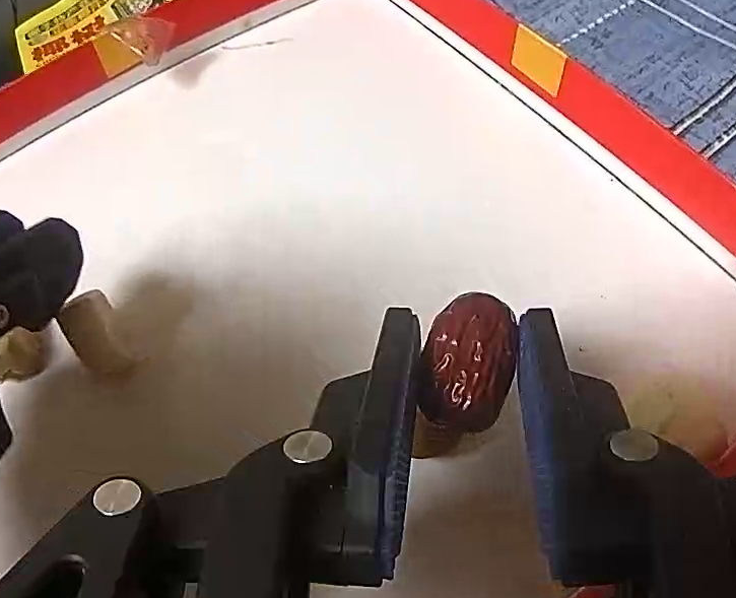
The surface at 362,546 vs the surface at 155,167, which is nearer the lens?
The surface at 362,546.

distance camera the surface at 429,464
Approximately 15.6 cm.

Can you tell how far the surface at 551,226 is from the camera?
18.6 cm, roughly.

